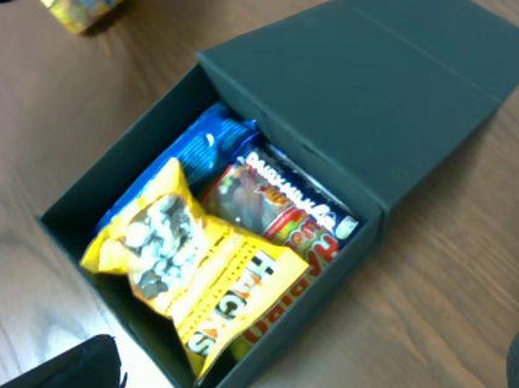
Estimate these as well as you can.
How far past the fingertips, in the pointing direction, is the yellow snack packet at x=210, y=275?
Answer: 7.0 in
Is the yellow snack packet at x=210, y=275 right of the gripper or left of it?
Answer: left
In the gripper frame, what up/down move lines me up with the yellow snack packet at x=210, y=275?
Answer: down 3.5 in
